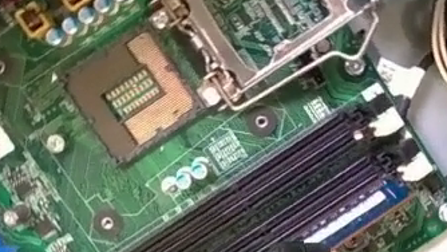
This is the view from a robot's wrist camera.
- What does the bare CPU socket located at (x=136, y=90) measure across?
- 4.0 centimeters
